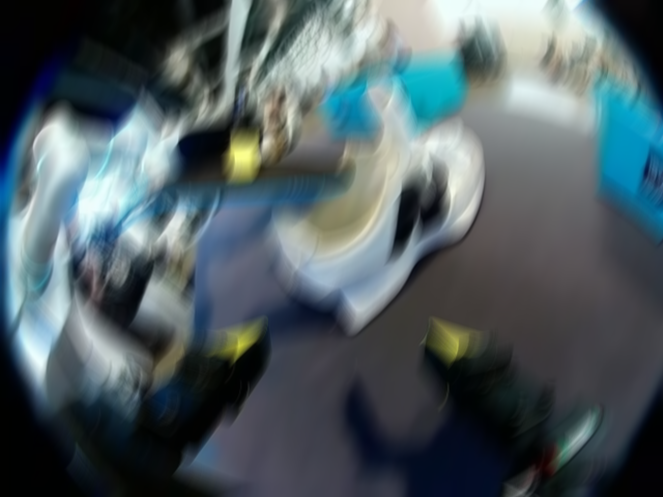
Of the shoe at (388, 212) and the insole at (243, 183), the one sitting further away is the shoe.
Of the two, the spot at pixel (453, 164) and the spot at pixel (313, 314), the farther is the spot at pixel (313, 314).
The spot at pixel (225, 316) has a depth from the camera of 0.32 m.
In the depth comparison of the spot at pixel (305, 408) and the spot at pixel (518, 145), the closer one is the spot at pixel (305, 408).
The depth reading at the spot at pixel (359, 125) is 0.56 m.
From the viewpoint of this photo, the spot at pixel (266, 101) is 2.13 m away.
